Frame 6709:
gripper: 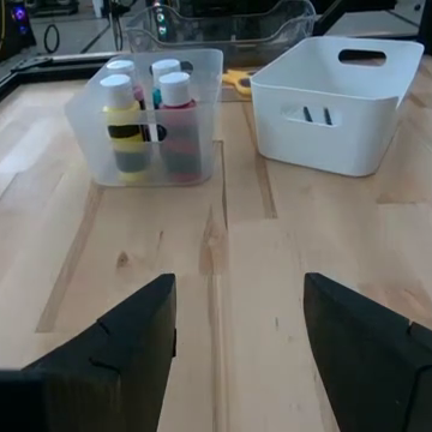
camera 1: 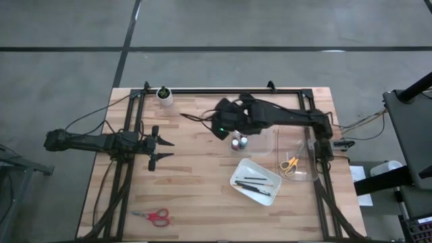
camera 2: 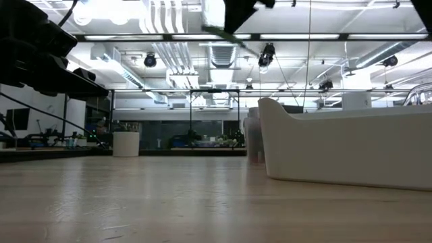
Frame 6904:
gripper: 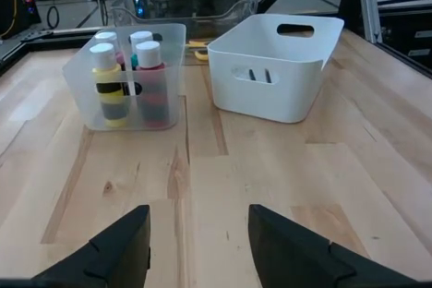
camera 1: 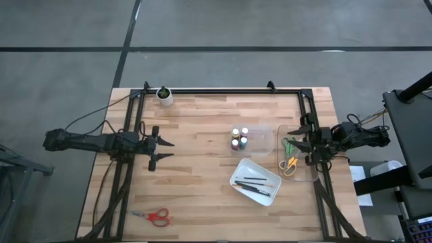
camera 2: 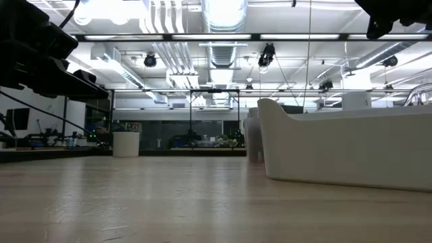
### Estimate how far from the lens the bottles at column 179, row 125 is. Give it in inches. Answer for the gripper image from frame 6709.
The depth is 13.6 in.

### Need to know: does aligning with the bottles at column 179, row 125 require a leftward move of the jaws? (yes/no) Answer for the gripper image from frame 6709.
Yes.

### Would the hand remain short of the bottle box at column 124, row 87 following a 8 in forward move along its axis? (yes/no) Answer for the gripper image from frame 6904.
Yes.

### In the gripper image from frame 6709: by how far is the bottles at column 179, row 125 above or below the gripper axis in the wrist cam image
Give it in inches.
It's 0.6 in up.

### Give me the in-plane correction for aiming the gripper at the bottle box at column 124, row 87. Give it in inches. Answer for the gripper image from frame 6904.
Go 2.7 in left and 0.7 in up.

